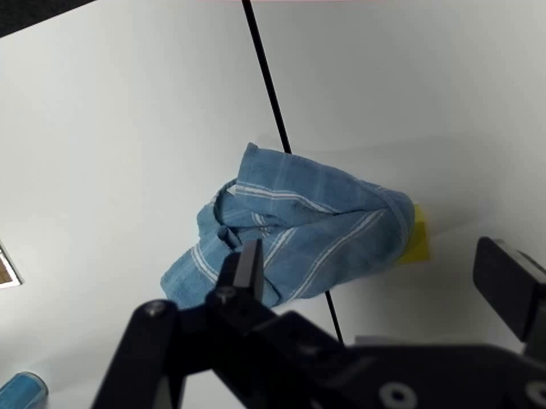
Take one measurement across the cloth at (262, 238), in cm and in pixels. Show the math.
True size ≈ 21.8 cm
Edges: (197, 216), (369, 275)
Apparent size = √((369 − 197)² + (275 − 216)²) = 182 px
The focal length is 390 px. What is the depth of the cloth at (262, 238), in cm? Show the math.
Distance from the camera = focal length × true size / apparent size = 390 × 21.8 / 182 = 46.7 cm
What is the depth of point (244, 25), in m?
0.427
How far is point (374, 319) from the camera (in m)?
0.534
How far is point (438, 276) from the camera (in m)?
0.496
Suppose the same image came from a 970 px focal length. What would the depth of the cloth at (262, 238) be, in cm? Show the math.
Distance from the camera = focal length × true size / apparent size = 970 × 21.8 / 182 = 116.2 cm
